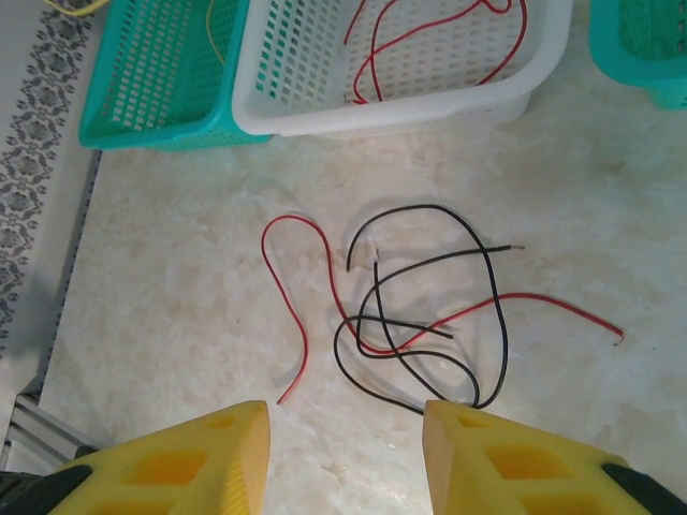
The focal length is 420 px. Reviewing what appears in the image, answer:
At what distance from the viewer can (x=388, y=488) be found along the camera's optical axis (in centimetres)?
34.2

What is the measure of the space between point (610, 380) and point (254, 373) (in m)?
0.314

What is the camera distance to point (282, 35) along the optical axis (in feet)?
1.303

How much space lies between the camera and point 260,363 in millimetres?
435

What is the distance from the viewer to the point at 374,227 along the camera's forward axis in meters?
0.395

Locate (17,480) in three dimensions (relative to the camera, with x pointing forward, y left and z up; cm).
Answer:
(39.3, 30.6, -20.5)

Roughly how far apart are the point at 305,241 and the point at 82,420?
0.427 m

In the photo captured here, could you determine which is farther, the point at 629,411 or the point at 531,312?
the point at 531,312

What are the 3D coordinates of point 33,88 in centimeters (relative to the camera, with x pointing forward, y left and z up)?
(66.8, 49.6, 27.8)

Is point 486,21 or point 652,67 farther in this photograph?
point 486,21

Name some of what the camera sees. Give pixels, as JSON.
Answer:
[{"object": "red cable", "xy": [277, 281]}]

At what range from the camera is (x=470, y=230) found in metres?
0.344

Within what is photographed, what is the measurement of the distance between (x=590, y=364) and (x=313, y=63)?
14.26 inches

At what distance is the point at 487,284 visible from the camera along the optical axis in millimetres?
331

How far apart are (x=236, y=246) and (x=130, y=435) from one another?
0.275m

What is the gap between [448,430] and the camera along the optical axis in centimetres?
7.5

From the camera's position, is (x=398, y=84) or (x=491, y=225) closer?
(x=491, y=225)

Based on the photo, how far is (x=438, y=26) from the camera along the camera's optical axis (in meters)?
0.390
